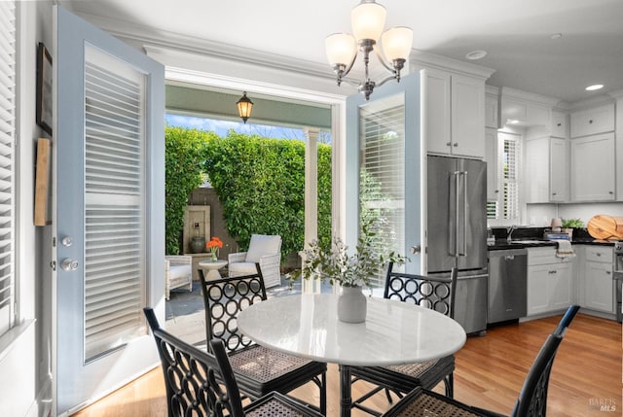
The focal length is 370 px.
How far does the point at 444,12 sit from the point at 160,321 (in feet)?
10.1

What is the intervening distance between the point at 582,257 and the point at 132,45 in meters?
5.30

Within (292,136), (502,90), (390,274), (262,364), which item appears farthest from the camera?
(292,136)

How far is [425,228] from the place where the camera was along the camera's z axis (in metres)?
2.89

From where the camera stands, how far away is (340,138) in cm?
393

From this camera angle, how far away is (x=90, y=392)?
225 cm

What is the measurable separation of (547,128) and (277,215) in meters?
4.42

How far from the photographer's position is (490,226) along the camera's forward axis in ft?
15.5

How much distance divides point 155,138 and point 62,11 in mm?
941

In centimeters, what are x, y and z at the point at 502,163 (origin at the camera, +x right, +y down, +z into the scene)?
(254, -60, 496)

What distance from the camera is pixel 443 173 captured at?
3352 mm

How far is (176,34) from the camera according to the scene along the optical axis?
3.01 m

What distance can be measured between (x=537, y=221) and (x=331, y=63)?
14.6ft

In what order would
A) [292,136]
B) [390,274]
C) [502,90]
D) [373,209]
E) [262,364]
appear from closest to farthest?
[262,364] → [390,274] → [373,209] → [502,90] → [292,136]

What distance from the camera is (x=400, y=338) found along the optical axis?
138 cm

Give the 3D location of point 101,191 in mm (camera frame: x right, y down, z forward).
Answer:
(-1375, -108, 2443)

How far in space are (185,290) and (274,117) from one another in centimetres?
309

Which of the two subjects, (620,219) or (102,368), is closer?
(102,368)

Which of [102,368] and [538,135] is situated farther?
[538,135]

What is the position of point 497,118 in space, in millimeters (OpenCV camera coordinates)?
(2186, -1062, 4371)

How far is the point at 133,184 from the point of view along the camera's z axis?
8.84ft

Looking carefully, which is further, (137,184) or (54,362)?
(137,184)

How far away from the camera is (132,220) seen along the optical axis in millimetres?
2686
